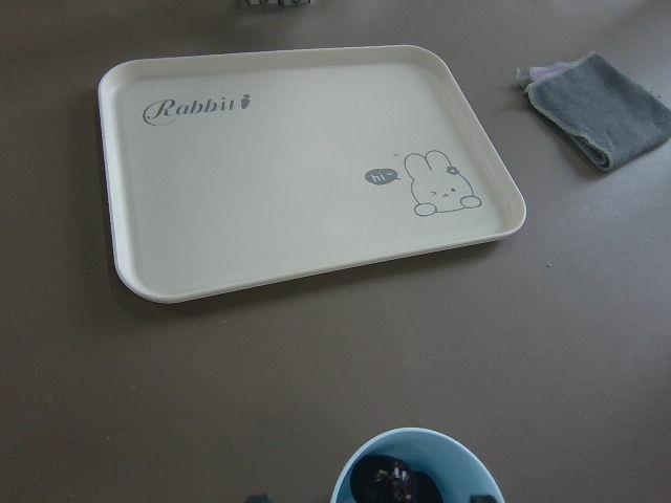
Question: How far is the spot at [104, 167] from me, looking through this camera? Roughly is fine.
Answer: 36 cm

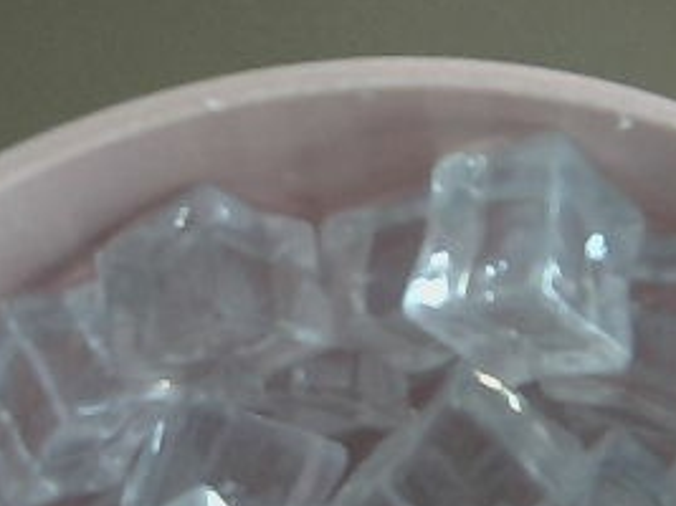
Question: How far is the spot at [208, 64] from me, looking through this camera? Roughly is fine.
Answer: 23 cm

